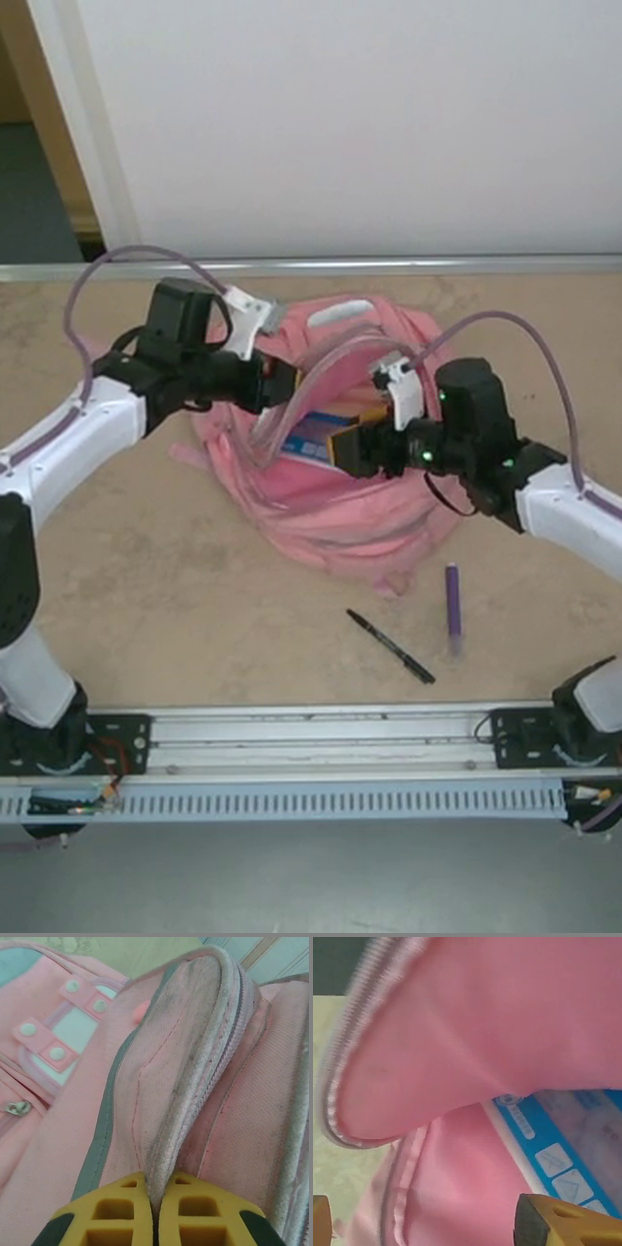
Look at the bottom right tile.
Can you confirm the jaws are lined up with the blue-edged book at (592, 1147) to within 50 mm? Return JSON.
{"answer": false}
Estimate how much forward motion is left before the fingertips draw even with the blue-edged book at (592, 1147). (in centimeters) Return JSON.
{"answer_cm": 10.4}
